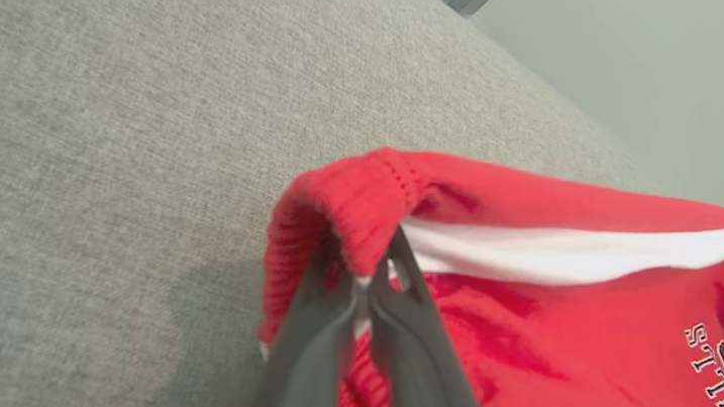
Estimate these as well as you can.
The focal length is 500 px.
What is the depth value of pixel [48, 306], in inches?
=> 3.9
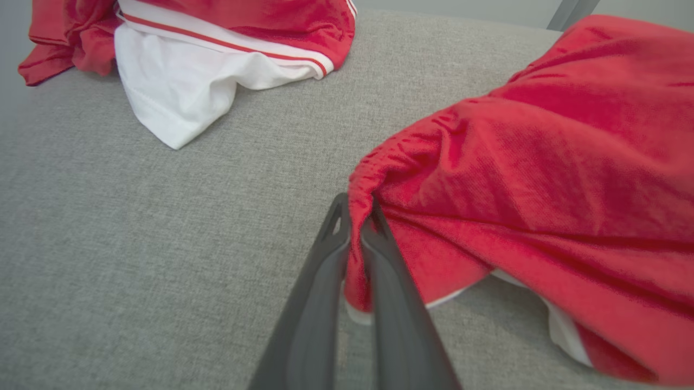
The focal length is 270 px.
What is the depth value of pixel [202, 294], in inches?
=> 4.5
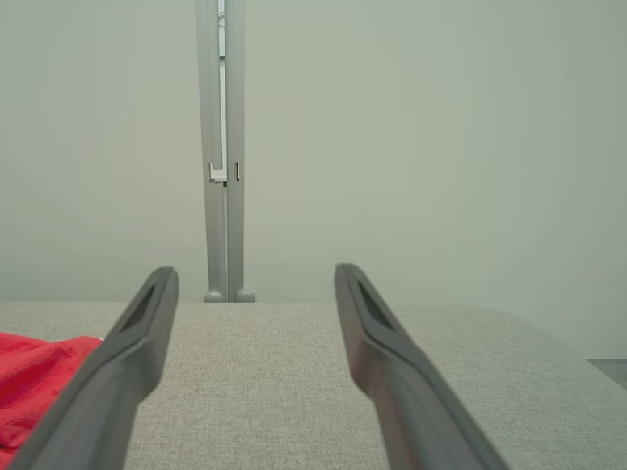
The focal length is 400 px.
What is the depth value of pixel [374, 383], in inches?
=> 3.3
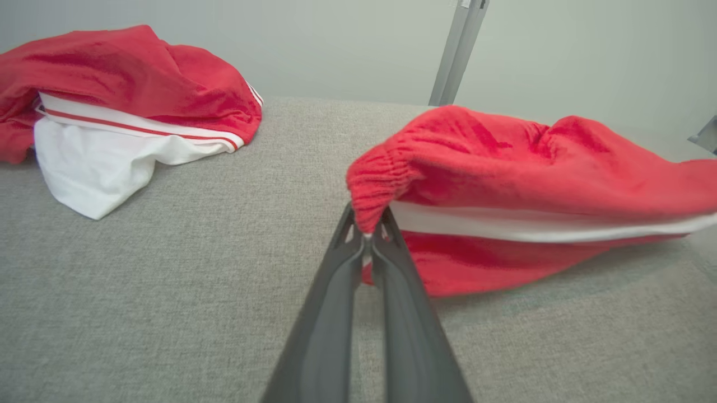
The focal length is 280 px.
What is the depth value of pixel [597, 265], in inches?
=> 7.5
